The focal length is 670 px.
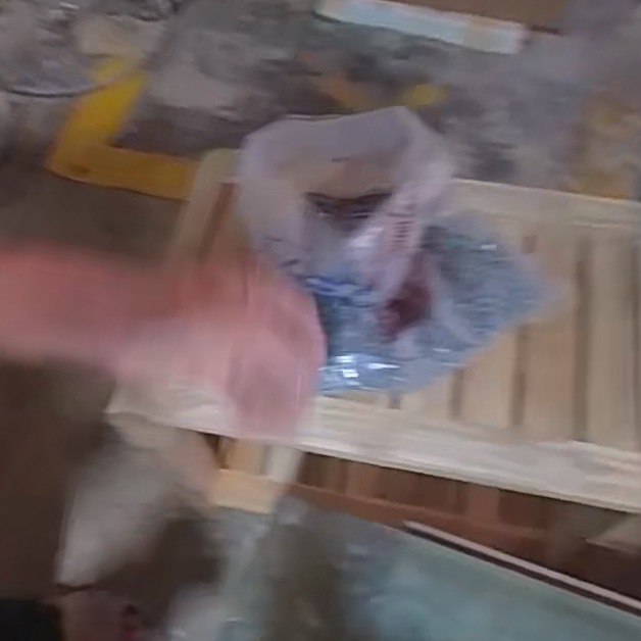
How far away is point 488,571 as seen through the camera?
1.749ft

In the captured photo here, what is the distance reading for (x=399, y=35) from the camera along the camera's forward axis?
4.757 feet

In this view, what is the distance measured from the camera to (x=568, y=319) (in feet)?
1.968

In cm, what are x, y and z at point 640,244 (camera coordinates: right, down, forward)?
(31.7, -7.5, 66.6)

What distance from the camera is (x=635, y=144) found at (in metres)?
1.303

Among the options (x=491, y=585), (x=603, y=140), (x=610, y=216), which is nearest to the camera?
(x=491, y=585)

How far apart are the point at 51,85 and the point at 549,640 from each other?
4.537 ft

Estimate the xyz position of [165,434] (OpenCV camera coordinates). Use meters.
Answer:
(-0.148, 0.109, 0.642)

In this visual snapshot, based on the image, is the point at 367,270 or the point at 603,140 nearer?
the point at 367,270

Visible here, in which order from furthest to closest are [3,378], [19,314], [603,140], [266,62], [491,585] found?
1. [266,62]
2. [603,140]
3. [3,378]
4. [491,585]
5. [19,314]

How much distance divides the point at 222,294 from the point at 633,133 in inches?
46.23

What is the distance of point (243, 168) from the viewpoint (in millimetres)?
707

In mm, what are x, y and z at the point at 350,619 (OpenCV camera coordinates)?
(23, 229, 516)

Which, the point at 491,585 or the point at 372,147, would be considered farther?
the point at 372,147

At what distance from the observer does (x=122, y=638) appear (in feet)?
2.869

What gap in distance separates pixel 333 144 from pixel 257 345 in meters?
0.343

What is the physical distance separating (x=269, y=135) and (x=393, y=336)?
25.3 cm

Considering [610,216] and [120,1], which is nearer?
[610,216]

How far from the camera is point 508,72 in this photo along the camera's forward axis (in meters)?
1.376

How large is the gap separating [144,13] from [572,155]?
0.950 metres

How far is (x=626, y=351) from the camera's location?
2.014ft

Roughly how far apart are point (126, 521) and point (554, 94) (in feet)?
3.650

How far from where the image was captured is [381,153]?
0.672m
